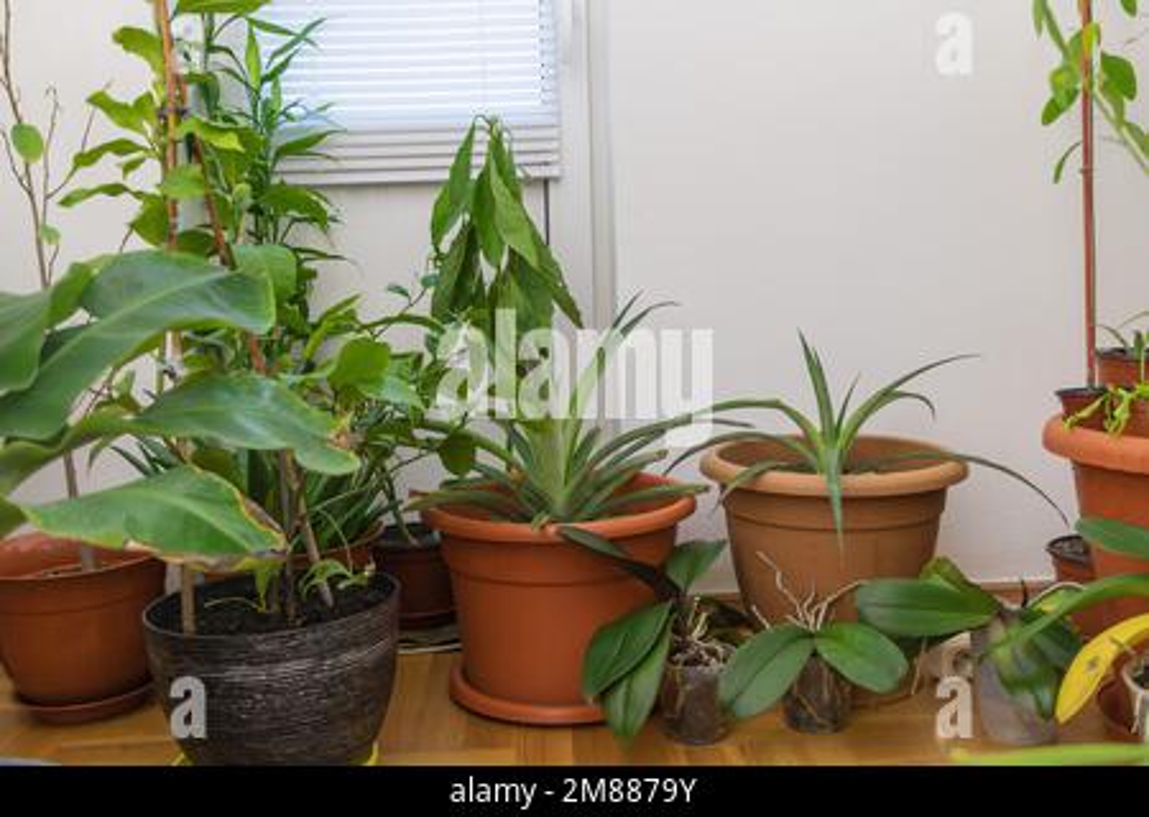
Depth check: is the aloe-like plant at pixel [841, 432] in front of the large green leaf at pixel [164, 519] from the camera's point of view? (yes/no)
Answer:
No.
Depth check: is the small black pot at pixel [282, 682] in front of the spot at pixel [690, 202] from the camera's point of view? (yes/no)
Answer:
Yes.
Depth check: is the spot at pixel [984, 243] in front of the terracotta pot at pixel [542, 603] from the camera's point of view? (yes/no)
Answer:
No.
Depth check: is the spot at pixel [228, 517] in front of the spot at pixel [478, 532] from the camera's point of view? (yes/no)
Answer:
Yes.
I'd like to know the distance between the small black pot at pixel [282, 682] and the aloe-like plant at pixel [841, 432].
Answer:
It comes to 74 cm.
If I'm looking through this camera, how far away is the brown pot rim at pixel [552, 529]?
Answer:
Estimated at 194 cm.
